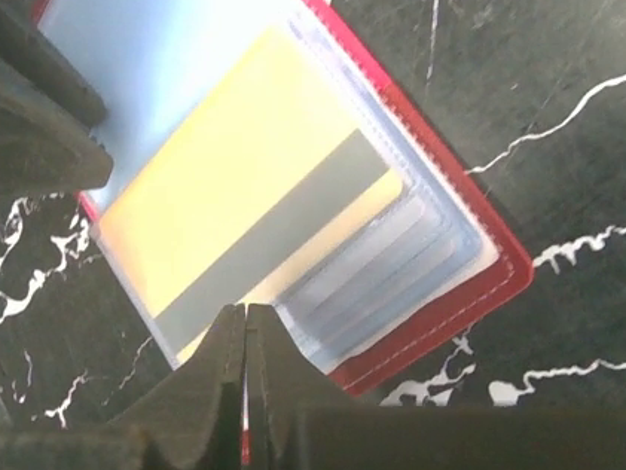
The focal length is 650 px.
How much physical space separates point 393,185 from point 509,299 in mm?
38

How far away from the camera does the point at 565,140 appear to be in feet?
0.483

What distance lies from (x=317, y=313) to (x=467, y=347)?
38mm

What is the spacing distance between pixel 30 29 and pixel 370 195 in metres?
0.101

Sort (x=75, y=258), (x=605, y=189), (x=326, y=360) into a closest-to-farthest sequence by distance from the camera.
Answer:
(x=605, y=189), (x=326, y=360), (x=75, y=258)

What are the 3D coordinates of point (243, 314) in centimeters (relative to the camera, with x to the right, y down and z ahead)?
(-1.5, 1.6, 13.3)

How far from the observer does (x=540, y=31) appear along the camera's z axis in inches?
5.75

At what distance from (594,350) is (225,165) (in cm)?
10.1

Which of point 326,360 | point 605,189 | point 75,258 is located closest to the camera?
point 605,189

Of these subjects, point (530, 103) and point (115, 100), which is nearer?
point (530, 103)

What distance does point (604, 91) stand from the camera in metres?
0.142

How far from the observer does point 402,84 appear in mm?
161

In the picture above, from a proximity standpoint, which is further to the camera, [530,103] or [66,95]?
[66,95]

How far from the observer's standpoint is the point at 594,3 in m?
0.141

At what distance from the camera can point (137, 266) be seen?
193 mm

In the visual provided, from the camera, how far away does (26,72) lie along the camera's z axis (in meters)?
0.170

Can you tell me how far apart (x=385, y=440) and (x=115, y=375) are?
203 millimetres

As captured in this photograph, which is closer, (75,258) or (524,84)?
(524,84)

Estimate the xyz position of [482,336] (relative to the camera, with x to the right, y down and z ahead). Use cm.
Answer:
(4.1, 2.5, 16.2)

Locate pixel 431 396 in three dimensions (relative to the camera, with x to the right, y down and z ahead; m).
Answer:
(0.030, 0.042, 0.170)

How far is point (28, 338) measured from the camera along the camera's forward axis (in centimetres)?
23.6

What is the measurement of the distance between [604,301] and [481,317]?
2.7cm

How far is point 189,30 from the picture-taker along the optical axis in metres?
0.176
